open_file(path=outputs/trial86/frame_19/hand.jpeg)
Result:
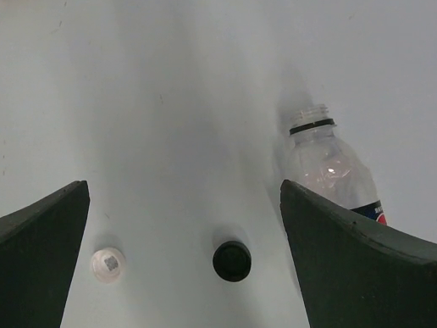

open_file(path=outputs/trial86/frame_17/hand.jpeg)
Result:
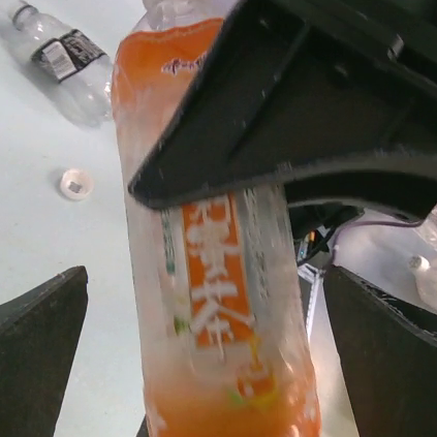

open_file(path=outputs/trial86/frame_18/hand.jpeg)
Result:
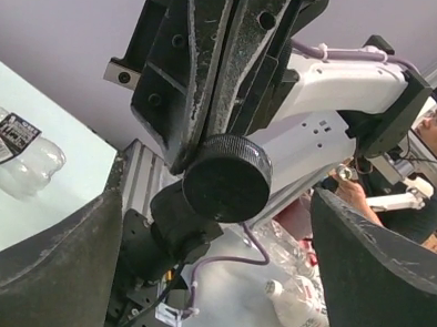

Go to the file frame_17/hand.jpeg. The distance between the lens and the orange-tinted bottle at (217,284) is 136 mm.
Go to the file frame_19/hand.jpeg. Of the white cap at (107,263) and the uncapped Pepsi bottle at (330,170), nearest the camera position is the uncapped Pepsi bottle.
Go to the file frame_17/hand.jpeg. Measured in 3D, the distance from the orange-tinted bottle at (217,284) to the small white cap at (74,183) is 314 mm.
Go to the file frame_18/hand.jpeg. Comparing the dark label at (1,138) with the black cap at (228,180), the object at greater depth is the dark label.
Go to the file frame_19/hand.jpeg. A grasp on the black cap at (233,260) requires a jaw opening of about 30 mm.
